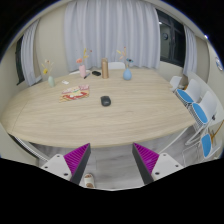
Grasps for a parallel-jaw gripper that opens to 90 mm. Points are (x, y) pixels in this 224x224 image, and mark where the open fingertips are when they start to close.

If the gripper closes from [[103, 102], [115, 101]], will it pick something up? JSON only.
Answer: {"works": false, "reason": "finger_hits_object"}

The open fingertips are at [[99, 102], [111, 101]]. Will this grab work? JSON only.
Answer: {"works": true}

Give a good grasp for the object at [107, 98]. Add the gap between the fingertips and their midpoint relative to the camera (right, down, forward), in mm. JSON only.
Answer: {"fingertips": [[99, 102], [111, 100]], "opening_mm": 79, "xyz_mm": [-42, -66, 569]}

